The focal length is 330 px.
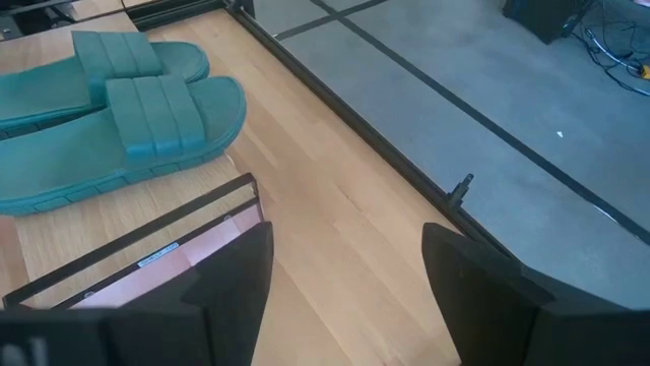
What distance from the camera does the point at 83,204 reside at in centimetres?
31.7

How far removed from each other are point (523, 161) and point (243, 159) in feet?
5.353

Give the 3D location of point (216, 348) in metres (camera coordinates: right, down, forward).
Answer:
(-0.019, 0.030, 0.060)

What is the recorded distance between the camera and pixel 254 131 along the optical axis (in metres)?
0.566

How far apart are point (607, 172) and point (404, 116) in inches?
41.89

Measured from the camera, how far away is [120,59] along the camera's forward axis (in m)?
0.341

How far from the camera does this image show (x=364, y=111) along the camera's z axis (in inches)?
70.69

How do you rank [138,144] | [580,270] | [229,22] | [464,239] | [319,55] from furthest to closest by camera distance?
[319,55] > [580,270] > [229,22] > [138,144] > [464,239]

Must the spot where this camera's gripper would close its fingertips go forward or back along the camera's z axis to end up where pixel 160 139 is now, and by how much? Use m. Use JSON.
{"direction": "forward", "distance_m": 0.195}

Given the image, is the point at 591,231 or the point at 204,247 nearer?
the point at 204,247

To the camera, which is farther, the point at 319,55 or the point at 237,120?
the point at 319,55

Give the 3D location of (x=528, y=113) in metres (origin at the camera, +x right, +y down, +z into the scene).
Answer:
(1.171, -0.390, 1.879)

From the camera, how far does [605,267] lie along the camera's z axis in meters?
1.397

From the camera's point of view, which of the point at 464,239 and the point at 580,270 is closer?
the point at 464,239

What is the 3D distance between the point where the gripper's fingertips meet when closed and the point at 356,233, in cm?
37.1

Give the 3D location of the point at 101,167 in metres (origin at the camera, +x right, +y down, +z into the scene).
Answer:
(-0.211, -0.014, 0.313)

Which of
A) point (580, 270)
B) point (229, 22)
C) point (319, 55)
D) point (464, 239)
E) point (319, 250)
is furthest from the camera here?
point (319, 55)

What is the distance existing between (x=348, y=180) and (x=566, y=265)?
1360 mm

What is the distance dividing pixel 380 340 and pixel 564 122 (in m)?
2.017

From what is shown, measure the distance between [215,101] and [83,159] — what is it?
136mm

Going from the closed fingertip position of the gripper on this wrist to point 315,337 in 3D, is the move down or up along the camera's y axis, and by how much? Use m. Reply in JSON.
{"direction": "down", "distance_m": 0.166}

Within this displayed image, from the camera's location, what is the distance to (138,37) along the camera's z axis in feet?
1.183

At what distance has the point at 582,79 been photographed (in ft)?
6.831

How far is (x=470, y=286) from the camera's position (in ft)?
0.264

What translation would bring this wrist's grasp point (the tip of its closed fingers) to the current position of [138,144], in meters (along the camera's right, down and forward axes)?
(-0.175, -0.052, 0.186)

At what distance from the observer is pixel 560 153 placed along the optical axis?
172.9 centimetres

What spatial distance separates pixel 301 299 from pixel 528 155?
1712 millimetres
